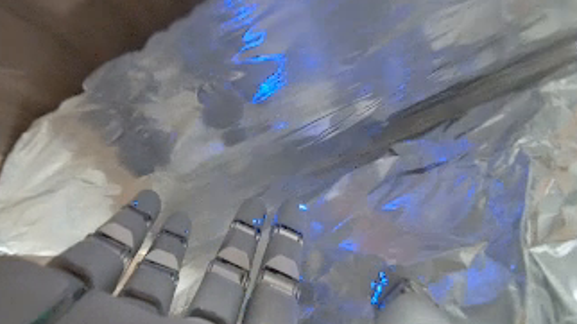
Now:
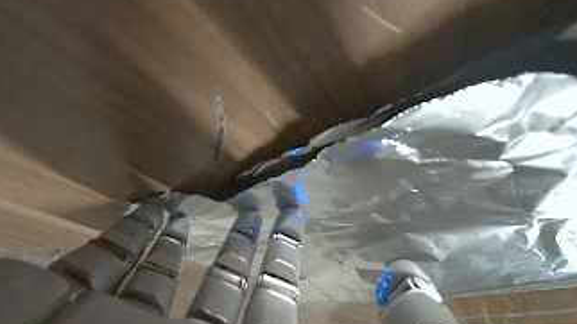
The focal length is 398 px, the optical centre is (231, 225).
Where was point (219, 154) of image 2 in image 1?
out of view
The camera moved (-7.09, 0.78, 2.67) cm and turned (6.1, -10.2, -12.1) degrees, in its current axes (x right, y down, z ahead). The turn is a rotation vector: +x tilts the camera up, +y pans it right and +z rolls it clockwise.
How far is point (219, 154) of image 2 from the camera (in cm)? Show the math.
Match in image 1: out of view, so can't triangulate
Depth by eye ≈ 14.7 cm
